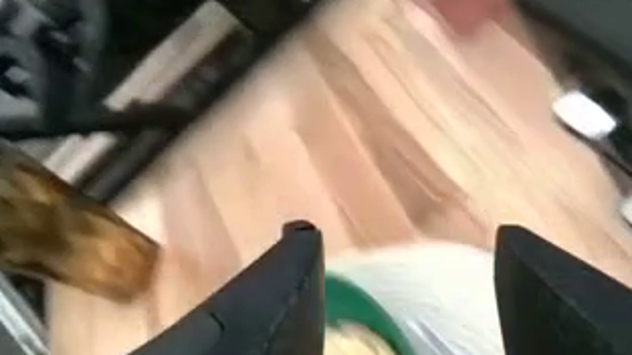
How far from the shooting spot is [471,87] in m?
0.461

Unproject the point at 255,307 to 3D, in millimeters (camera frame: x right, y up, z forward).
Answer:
(-7, -14, 74)

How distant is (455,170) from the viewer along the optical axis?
0.434 meters

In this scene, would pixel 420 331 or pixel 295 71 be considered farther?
pixel 295 71

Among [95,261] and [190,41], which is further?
[190,41]

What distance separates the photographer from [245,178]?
58.1 cm

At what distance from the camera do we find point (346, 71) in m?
0.565

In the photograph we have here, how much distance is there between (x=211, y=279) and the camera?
1.776ft

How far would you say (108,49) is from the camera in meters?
0.407

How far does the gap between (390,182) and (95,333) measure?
319 millimetres

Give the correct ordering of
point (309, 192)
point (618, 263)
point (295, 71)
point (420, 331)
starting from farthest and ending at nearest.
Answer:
point (295, 71) > point (309, 192) > point (420, 331) > point (618, 263)

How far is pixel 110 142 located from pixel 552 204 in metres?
0.505

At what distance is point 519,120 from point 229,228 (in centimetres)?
26.2

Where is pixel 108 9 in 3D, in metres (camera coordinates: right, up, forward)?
(-0.128, 0.104, 0.403)

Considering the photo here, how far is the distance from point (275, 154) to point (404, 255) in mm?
185

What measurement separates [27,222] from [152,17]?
0.211 metres

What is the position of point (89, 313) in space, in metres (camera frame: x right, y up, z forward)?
(-0.212, -0.127, 0.631)

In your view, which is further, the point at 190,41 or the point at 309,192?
the point at 190,41

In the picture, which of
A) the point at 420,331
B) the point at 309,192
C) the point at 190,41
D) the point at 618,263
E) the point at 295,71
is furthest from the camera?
the point at 190,41

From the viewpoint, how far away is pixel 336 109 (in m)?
0.546

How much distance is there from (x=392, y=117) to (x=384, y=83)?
0.039m

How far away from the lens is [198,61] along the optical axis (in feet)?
2.259

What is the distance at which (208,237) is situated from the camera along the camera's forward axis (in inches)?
22.57
